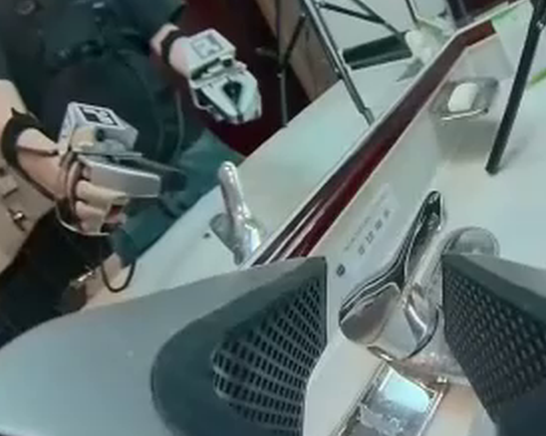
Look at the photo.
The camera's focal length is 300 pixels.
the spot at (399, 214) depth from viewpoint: 0.343 metres
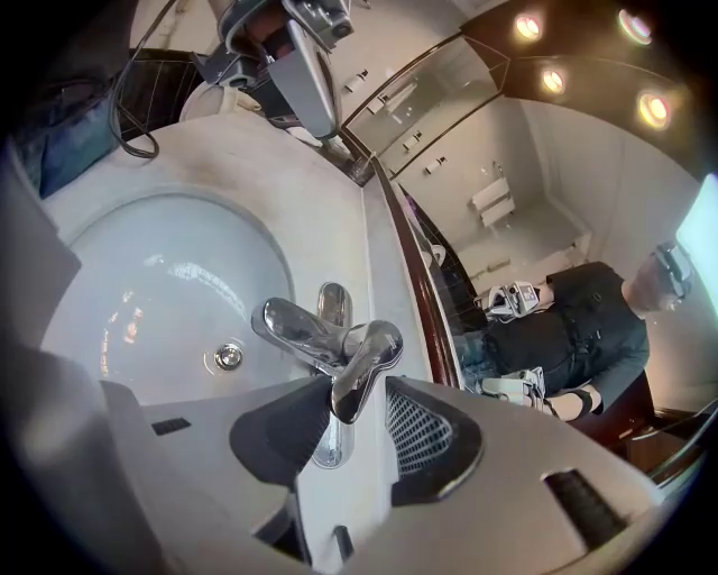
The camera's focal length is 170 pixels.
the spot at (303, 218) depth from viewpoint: 0.341 metres
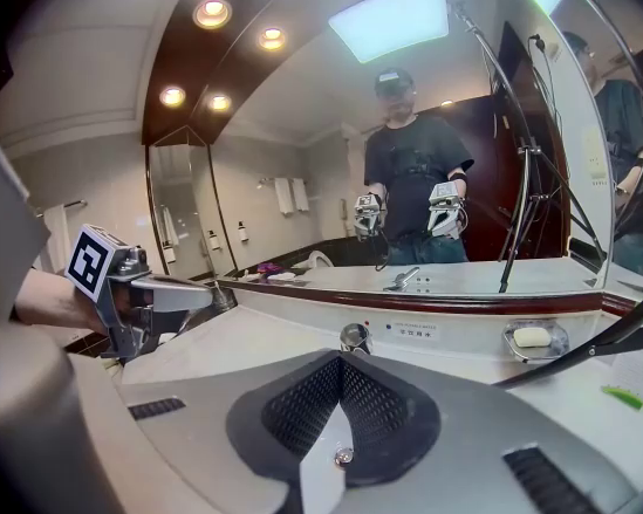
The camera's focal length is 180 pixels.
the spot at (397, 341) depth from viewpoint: 0.343 metres
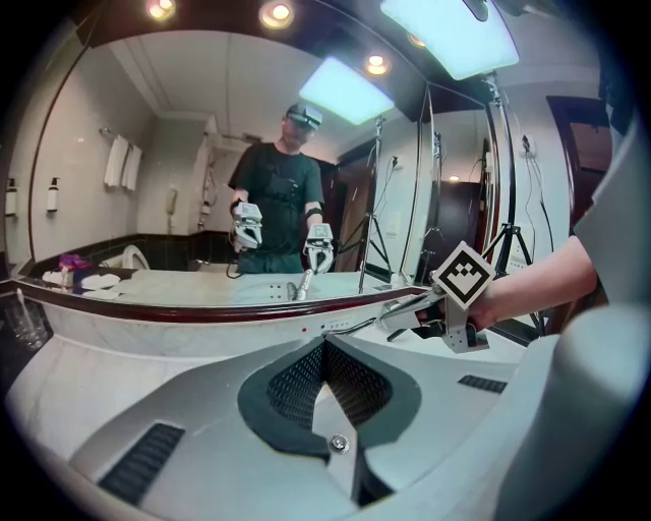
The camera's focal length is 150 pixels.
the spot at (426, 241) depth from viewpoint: 0.802 metres
